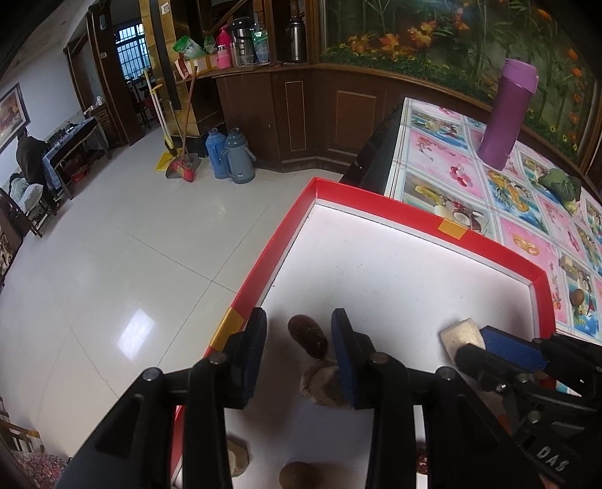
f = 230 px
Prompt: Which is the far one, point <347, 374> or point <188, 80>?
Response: Point <188, 80>.

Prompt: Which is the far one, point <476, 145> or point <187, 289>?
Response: Point <187, 289>.

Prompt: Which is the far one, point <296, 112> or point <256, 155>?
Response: Point <256, 155>.

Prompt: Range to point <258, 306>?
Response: Approx. 0.147 m.

